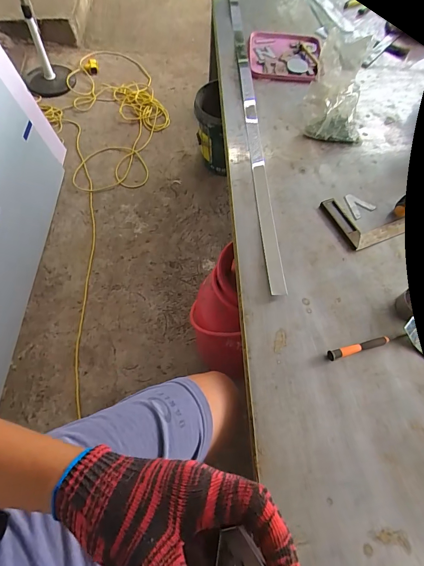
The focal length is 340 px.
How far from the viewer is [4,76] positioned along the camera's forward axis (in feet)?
4.130

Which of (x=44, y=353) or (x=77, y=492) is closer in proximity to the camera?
(x=77, y=492)

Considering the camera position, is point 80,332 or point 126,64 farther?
point 126,64

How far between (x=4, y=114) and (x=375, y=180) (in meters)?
1.329

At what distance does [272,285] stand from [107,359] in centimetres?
88.2

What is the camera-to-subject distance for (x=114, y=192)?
64.47 inches

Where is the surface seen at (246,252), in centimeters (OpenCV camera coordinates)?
(6.0, -5.3, 58.9)

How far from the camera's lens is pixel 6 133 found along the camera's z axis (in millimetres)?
1298

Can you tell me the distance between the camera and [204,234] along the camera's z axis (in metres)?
1.530

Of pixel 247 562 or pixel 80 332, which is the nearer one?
pixel 247 562

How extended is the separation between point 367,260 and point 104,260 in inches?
43.84

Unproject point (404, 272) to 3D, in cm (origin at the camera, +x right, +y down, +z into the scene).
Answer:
(32.4, -1.7, 57.4)

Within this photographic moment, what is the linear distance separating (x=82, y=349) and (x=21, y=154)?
0.809m

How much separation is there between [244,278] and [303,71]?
0.637 m

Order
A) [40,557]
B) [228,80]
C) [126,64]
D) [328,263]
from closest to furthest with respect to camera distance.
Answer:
1. [40,557]
2. [328,263]
3. [228,80]
4. [126,64]

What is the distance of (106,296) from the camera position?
4.429 feet

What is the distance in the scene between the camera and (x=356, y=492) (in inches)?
16.46

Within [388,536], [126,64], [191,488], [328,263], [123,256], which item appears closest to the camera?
[191,488]

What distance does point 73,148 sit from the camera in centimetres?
173.8

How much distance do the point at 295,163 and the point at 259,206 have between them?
141 mm

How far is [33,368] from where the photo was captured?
121.8cm

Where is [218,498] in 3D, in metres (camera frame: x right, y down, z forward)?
(0.004, 0.143, 0.225)

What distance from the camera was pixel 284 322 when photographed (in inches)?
20.51
